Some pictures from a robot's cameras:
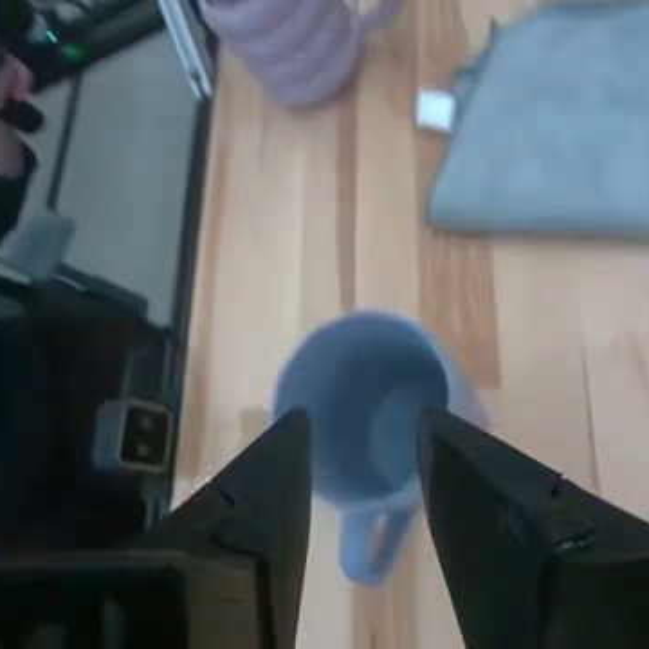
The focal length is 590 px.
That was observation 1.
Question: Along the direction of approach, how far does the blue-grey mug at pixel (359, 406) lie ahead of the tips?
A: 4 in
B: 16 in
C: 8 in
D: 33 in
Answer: C

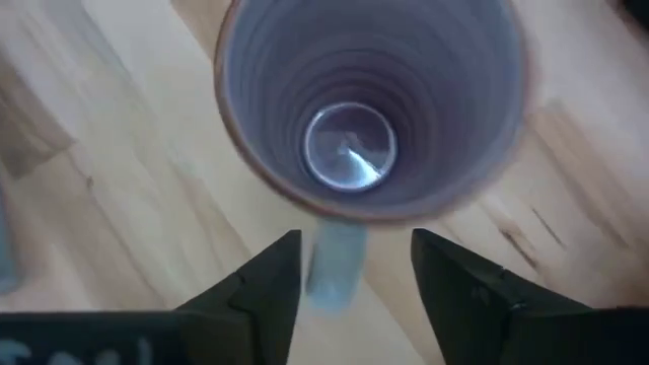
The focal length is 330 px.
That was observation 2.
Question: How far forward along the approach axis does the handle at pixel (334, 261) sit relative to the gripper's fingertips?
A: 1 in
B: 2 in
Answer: B

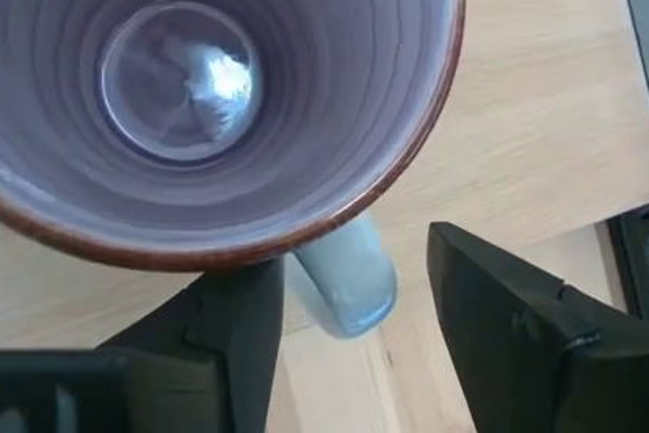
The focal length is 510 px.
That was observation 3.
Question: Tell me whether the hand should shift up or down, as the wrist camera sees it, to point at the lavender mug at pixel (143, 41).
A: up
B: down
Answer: A

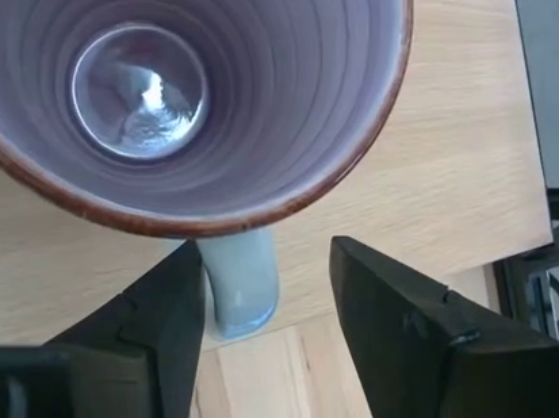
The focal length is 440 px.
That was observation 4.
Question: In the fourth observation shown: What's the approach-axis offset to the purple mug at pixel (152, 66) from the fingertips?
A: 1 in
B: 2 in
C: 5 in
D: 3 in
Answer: B

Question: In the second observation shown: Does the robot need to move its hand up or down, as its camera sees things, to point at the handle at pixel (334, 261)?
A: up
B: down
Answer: B

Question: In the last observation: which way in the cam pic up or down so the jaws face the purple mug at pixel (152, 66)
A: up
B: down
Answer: A

